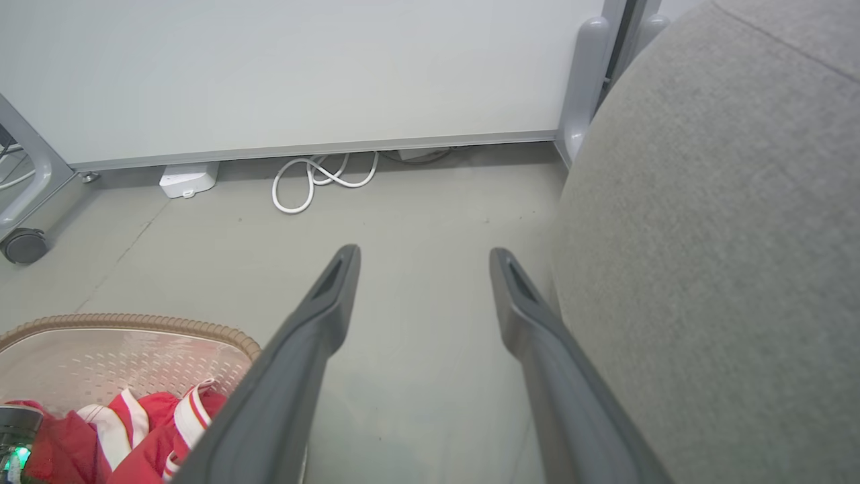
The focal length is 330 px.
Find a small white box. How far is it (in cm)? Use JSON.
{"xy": [189, 180], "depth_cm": 62.4}
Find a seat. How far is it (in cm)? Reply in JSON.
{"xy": [725, 269], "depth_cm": 11.3}
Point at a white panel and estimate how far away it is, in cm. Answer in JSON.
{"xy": [303, 67], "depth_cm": 47.4}
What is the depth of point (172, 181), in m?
0.62
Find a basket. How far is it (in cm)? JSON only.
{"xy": [134, 325], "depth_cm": 26.8}
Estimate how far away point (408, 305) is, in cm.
43.8
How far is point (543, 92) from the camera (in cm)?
49.5
